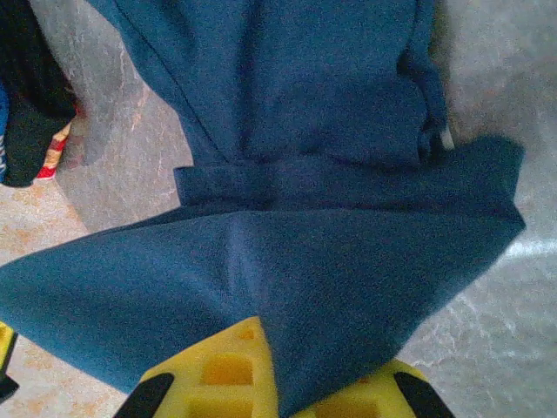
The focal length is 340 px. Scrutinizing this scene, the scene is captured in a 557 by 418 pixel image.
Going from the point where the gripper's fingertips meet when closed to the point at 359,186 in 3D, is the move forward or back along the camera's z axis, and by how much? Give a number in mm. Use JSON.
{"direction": "forward", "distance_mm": 101}

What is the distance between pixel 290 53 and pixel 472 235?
134 mm

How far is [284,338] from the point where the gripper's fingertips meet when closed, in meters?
0.017

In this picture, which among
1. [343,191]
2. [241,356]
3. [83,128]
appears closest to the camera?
[241,356]

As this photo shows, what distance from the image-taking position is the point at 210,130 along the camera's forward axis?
0.256 m

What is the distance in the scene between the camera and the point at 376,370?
6.4 centimetres

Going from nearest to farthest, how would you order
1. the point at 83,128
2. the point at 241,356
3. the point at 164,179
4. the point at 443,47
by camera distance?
1. the point at 241,356
2. the point at 443,47
3. the point at 164,179
4. the point at 83,128

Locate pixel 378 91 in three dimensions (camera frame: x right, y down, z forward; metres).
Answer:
(0.049, -0.058, 0.172)

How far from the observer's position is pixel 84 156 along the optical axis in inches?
18.95

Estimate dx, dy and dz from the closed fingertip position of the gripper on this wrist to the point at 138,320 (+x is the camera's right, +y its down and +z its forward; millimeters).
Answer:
(-64, 16, 58)

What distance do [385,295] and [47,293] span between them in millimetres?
170

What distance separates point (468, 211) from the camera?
15.5 cm

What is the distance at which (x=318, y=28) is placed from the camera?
17.5 cm

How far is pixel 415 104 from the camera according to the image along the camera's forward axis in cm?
16.5

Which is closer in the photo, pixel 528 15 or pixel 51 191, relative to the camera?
pixel 528 15

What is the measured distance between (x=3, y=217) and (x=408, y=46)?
2.468ft

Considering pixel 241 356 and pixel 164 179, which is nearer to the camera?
pixel 241 356

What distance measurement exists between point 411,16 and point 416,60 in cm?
1.9

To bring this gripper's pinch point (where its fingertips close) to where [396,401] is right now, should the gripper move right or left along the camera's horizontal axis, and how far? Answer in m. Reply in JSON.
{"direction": "right", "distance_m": 0.018}

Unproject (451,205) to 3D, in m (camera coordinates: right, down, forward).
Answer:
(0.080, -0.001, 0.160)

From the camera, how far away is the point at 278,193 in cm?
23.2

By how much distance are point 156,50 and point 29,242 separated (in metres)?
0.589

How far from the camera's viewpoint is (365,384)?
2.37 inches

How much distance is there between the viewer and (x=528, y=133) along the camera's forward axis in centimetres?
15.1

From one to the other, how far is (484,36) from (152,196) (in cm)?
36.0

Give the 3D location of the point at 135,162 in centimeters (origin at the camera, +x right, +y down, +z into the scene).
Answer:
(-17.1, -5.1, 39.5)

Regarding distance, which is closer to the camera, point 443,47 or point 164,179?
point 443,47
